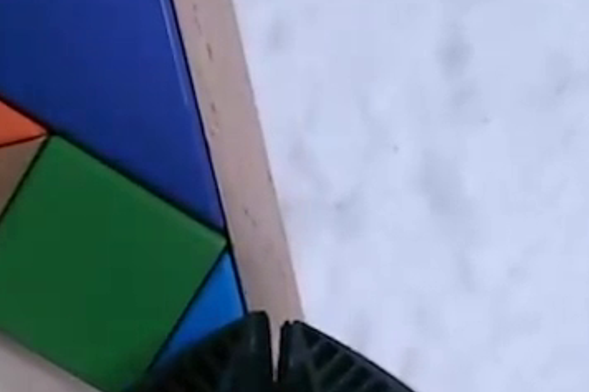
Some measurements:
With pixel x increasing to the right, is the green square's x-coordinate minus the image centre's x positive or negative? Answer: Negative
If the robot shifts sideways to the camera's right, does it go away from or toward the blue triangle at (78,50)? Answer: Away from
